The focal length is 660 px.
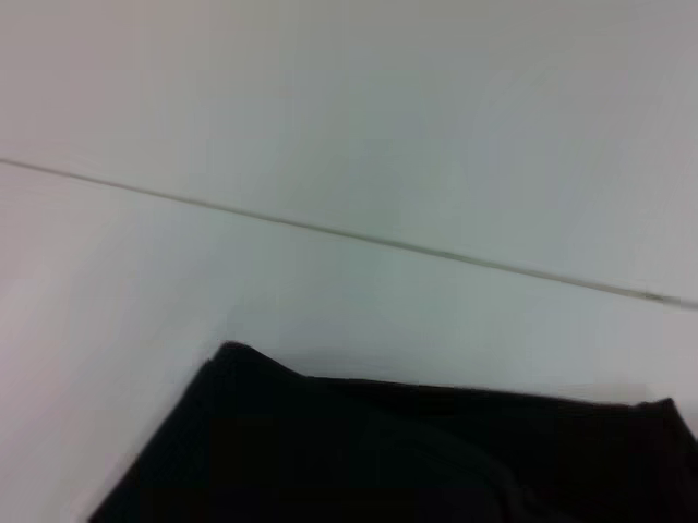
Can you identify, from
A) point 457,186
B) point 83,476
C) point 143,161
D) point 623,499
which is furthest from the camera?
point 143,161

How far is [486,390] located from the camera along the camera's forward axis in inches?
12.29

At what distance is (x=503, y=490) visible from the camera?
0.932ft

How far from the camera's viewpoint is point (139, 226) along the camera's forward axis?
0.43 metres

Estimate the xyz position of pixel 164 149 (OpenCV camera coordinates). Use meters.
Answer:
(-0.136, -0.081, 0.473)

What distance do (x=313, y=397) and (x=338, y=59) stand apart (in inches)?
10.87

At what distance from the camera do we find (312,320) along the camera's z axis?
35.8 centimetres

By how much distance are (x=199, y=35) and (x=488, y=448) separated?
42.3cm

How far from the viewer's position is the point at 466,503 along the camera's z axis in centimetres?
28.3

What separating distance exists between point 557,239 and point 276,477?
0.624 feet

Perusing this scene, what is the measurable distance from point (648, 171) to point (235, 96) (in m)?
0.29

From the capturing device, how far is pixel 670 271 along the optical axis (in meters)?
0.33

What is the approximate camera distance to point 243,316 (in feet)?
1.21

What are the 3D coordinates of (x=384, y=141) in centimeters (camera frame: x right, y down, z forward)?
(1.9, -8.0, 43.1)

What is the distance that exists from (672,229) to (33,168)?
0.43 metres

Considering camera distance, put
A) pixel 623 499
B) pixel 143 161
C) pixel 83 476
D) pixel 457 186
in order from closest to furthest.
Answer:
1. pixel 623 499
2. pixel 83 476
3. pixel 457 186
4. pixel 143 161

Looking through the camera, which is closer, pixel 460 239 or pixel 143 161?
pixel 460 239

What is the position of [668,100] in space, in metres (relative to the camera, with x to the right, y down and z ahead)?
(0.188, -0.098, 0.401)

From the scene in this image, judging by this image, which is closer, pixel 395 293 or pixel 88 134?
pixel 395 293

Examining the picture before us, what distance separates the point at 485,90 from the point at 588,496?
0.27m

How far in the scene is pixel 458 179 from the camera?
397 mm

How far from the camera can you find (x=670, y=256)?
1.103 ft

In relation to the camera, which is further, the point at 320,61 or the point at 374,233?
the point at 320,61
